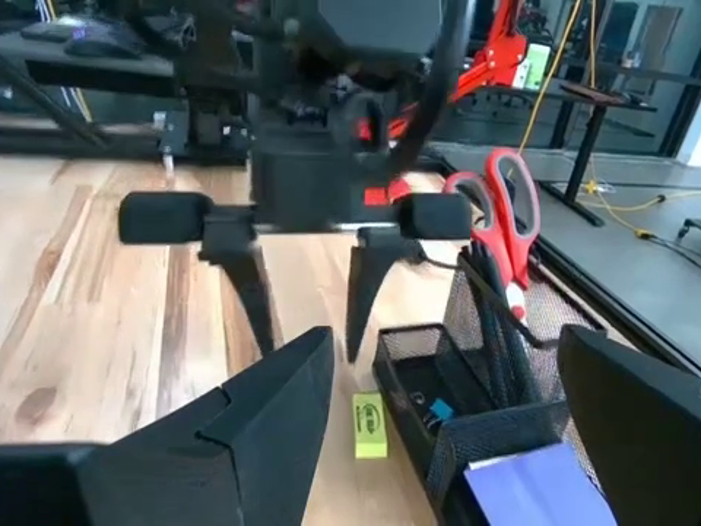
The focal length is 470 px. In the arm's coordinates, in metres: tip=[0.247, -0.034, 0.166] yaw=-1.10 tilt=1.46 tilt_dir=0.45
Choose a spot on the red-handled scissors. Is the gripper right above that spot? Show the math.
Red-handled scissors: pixel (503, 206)
Where the gripper would land: below the image
Error right in the image ≈ 0.060 m
Error up in the image ≈ 0.216 m
Image right, in the arm's axes = (cos(yaw), sin(yaw)) = (cos(-1.10), sin(-1.10)) = (0.454, -0.891)
Image up, in the arm's axes = (-sin(yaw), cos(yaw)) = (0.891, 0.454)
Move = error right × image right + error up × image up = 0.060 × (0.454, -0.891) + 0.216 × (0.891, 0.454) = (0.220, 0.045) m
Goal = tip + move = (0.247, -0.034) + (0.220, 0.045) = (0.467, 0.011) m
Distance to move = √(0.220² + 0.045²) = 0.225 m
Lined up (within 0.02 m)? 0.225 ≥ 0.02, so no
